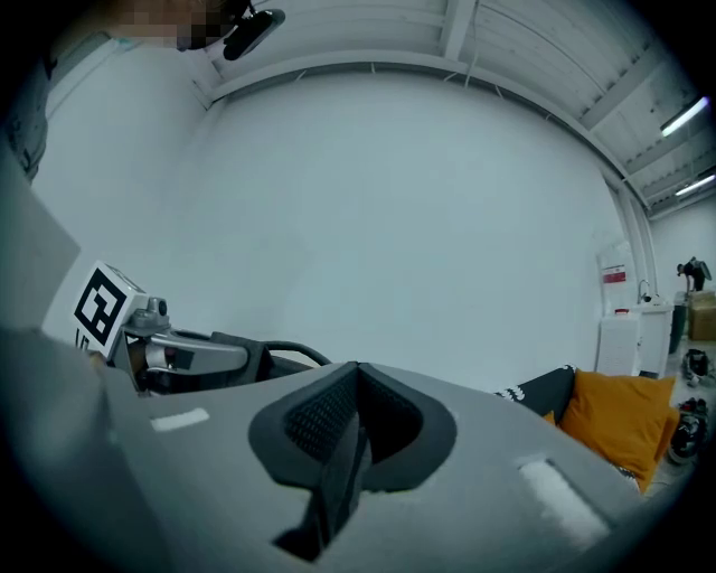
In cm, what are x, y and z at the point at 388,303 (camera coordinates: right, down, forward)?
(10.3, 6.7, 57.5)

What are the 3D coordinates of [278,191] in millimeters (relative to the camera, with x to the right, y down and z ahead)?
(-354, -405, 648)

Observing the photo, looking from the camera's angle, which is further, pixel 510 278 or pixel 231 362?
pixel 510 278

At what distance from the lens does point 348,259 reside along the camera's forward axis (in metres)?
0.600

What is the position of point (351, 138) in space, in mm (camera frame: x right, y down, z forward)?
(-34, -696, 659)

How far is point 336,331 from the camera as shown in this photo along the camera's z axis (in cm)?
57.5

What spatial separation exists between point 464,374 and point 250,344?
2.243ft

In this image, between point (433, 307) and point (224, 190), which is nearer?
point (433, 307)

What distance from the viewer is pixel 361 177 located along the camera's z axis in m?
0.632

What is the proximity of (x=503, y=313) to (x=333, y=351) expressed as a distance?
66.9 cm

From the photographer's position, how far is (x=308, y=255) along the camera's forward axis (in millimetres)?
610

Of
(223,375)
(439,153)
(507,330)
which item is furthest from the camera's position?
(439,153)

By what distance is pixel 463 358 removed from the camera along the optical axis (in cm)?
53.6

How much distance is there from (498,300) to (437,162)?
640 mm

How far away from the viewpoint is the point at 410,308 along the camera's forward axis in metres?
0.569

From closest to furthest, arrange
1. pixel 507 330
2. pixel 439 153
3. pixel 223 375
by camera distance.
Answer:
1. pixel 223 375
2. pixel 507 330
3. pixel 439 153

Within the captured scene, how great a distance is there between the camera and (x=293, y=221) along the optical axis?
62.9 centimetres

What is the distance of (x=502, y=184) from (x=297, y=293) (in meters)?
1.053

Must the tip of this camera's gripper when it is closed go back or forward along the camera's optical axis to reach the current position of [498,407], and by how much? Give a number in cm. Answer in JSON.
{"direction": "back", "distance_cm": 5.5}

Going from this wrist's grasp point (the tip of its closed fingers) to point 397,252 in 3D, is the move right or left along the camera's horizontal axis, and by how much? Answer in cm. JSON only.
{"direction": "right", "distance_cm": 14.6}

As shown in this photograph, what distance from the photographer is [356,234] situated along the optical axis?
1.993 ft

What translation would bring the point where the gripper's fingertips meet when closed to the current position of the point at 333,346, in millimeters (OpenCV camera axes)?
(-80, 164, 462)

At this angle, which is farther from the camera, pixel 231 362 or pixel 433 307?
pixel 433 307

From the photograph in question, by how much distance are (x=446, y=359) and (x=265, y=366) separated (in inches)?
22.93

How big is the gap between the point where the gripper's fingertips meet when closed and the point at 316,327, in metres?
0.505

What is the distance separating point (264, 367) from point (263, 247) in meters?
0.570

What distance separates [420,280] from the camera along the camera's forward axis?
1.893ft
